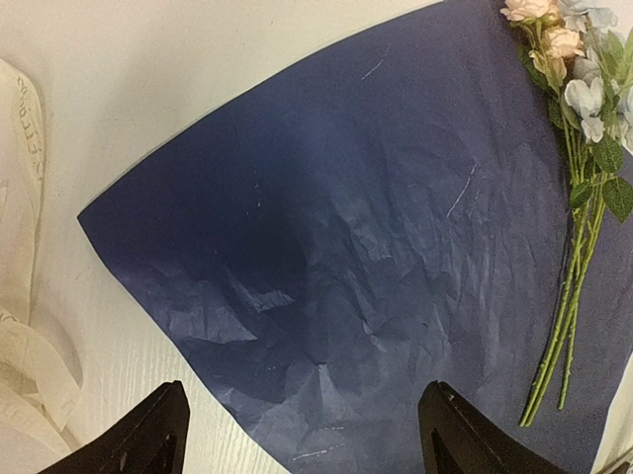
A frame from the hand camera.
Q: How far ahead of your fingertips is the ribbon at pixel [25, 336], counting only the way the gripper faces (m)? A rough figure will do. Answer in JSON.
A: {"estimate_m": 0.04}
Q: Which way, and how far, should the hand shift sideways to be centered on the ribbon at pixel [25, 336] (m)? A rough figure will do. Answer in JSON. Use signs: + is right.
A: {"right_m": -0.16}
